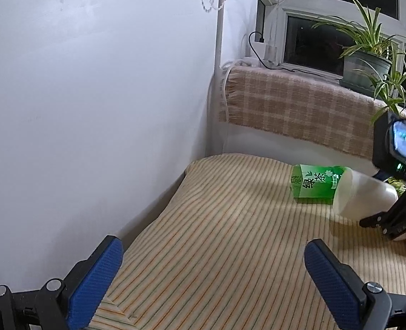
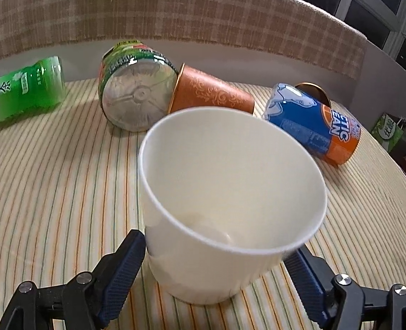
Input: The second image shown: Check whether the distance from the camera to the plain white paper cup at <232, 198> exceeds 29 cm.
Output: no
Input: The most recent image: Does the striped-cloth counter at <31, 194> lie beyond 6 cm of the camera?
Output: yes
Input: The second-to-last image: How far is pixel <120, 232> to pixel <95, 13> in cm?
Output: Best guess: 31.2 cm.
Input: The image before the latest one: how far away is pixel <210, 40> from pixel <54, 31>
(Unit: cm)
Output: Looks like 34.9 cm.
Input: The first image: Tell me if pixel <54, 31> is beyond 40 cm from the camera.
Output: no
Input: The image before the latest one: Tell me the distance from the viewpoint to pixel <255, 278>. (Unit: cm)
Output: 22.8 cm, roughly.
